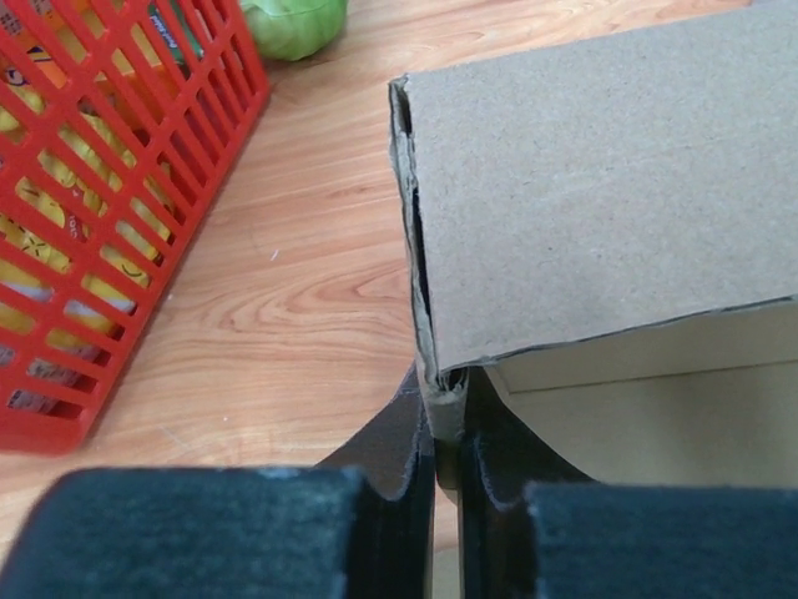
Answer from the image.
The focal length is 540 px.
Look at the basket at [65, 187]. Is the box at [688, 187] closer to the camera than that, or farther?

closer

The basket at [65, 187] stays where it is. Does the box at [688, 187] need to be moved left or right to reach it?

left

